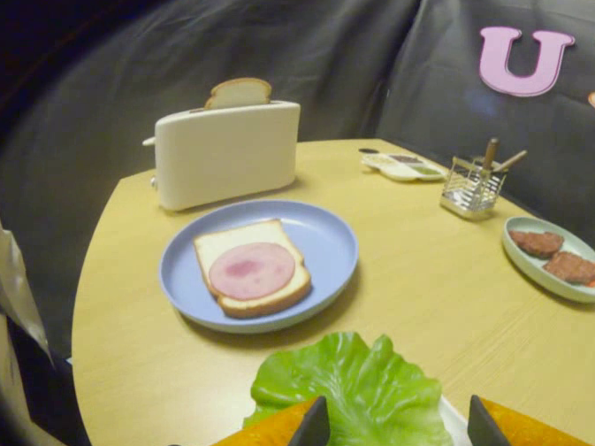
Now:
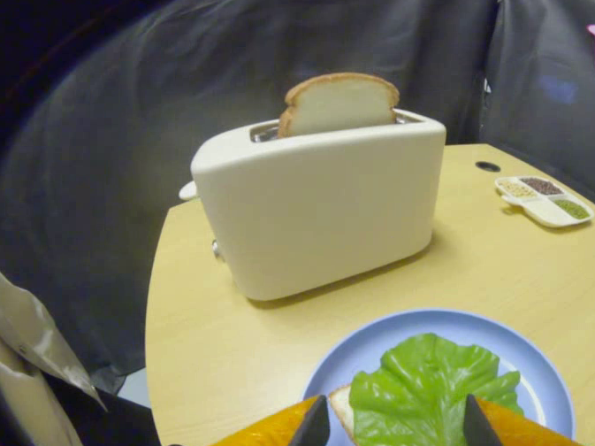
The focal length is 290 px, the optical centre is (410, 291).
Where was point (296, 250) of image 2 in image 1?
[203, 176]
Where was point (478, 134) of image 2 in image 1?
[376, 132]
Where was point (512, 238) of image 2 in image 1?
[365, 187]
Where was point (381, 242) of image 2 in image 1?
[255, 176]
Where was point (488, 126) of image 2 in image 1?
[384, 125]
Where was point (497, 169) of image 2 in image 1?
[375, 152]
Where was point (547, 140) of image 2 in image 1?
[430, 132]
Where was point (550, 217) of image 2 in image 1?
[399, 173]
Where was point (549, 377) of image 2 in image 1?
[344, 235]
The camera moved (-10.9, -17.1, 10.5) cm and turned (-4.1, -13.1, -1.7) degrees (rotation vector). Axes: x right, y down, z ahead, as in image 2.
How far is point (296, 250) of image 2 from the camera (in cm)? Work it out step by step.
Match in image 1: (203, 176)
Lens distortion: too large to triangulate
Depth ≈ 22.8 cm
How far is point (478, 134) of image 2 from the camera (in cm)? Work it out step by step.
Match in image 1: (376, 132)
Lens distortion: too large to triangulate
Depth ≈ 74.8 cm
